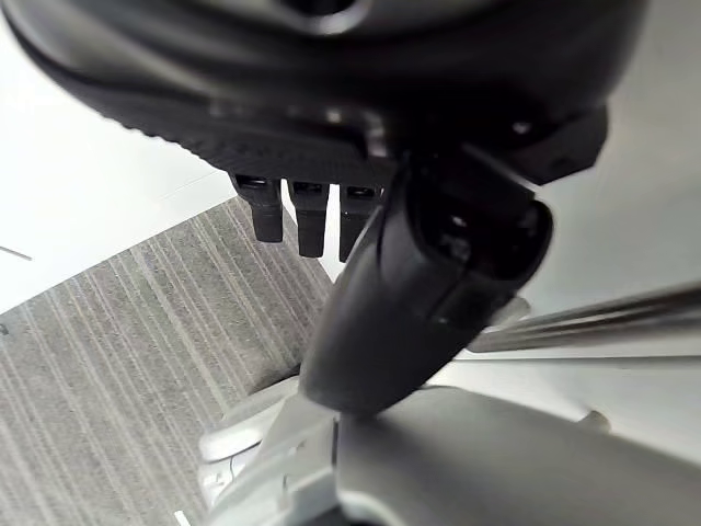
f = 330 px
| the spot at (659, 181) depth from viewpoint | 7.2 cm |
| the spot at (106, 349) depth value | 58.1 cm |
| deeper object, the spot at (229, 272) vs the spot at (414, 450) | the spot at (229, 272) |
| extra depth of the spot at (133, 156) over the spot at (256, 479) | 37.3 cm |
